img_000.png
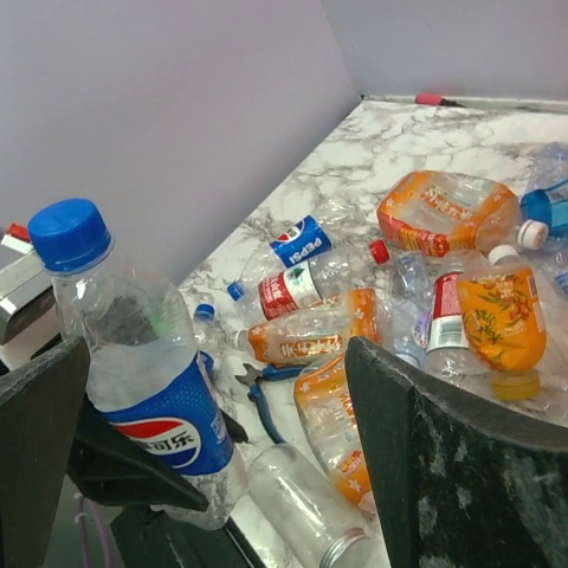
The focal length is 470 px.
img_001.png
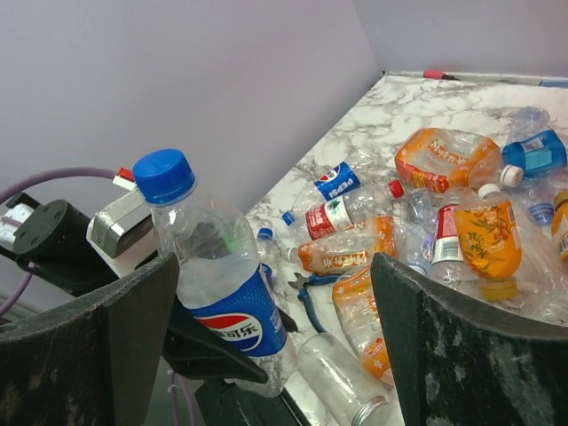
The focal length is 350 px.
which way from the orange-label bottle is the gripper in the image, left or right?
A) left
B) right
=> A
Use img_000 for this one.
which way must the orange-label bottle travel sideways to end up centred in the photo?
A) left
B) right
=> A
